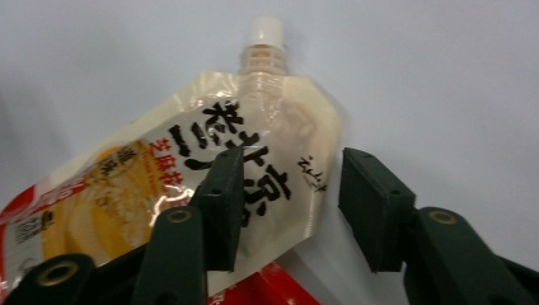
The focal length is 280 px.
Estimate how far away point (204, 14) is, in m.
0.158
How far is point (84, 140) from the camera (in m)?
0.147
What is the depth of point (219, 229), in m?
0.070
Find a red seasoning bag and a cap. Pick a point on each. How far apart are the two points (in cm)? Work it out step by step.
Red seasoning bag: pixel (87, 212), depth: about 10.7 cm
Cap: pixel (266, 26), depth: about 12.7 cm
Offset across the image: about 10.8 cm
Depth offset = 12.7 - 10.7 = 2.0 cm
Straight-line distance = sqrt(offset across the image^2 + depth offset^2) = sqrt(10.8^2 + 2.0^2) = 11.0 cm
